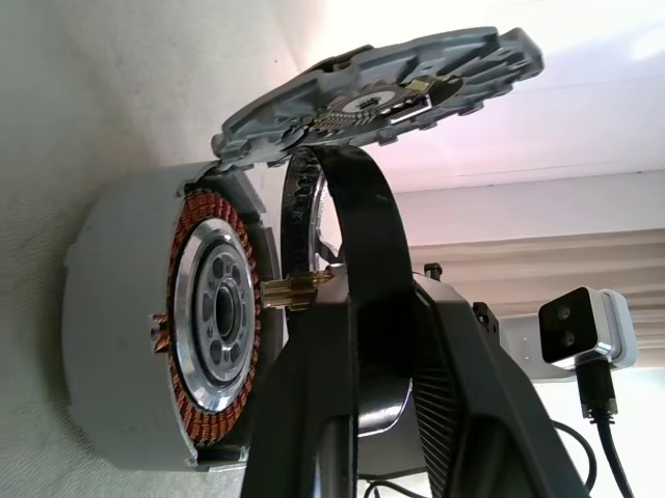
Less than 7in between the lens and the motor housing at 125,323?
Yep
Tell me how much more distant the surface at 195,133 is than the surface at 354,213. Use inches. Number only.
3.6
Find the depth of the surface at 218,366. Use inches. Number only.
5.1
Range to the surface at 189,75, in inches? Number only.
7.2
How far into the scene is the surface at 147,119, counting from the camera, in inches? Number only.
5.7
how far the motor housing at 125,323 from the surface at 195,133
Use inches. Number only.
4.5
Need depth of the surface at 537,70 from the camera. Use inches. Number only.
4.1
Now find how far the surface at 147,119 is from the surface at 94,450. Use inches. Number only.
4.3
